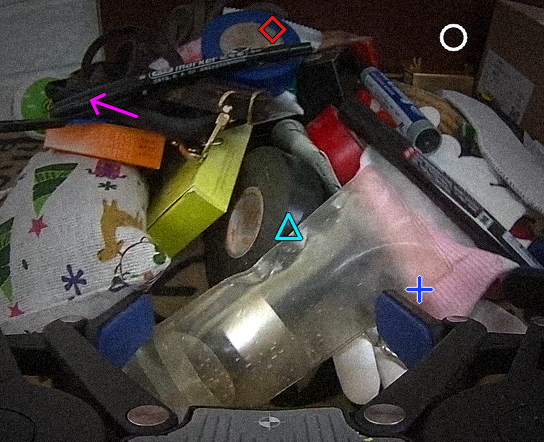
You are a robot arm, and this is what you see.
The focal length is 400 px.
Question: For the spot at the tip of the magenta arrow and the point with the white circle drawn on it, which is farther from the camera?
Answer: point with the white circle drawn on it

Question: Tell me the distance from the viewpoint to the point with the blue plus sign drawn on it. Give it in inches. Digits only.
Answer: 6.1

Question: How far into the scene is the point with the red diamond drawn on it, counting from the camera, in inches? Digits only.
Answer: 8.4

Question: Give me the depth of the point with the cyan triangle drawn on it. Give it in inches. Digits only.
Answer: 6.5

